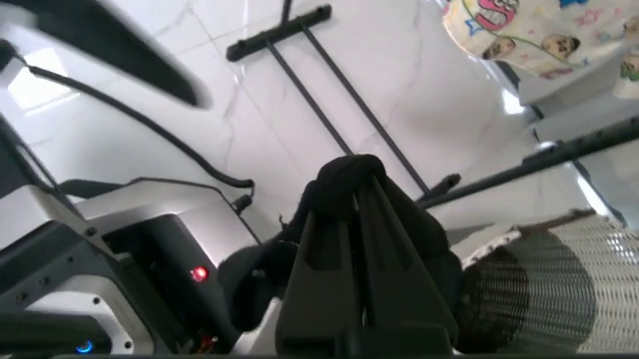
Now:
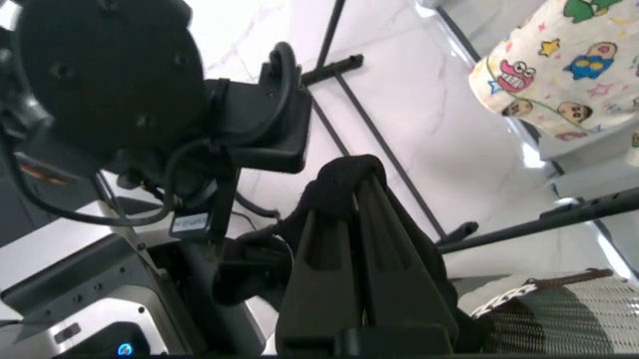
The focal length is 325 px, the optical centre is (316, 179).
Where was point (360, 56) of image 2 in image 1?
[328, 7]
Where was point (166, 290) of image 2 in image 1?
[127, 277]
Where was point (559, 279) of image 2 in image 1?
[543, 224]
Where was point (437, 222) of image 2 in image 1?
[420, 178]
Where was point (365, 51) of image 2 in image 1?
[333, 1]
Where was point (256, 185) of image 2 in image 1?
[228, 157]
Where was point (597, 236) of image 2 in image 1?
[576, 177]
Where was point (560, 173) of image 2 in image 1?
[540, 117]
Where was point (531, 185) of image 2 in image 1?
[512, 132]
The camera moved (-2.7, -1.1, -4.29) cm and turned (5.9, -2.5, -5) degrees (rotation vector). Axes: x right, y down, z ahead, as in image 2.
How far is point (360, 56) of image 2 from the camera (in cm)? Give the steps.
Same point in image 1: (328, 7)
Lens distortion: small
With the camera's turn undone = (328, 7) rotated by (-5.9, 2.5, 5) degrees = (354, 49)
Shift in y = 49 - 56 = -7 px, too small to triangulate
Depth ≈ 120.6 cm
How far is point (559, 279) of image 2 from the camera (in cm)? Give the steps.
Same point in image 1: (543, 224)
Lens distortion: small
With the camera's turn undone = (543, 224) rotated by (-5.9, 2.5, 5) degrees = (564, 282)
Shift in x = 564 - 559 = 5 px, too small to triangulate
Depth ≈ 53.3 cm
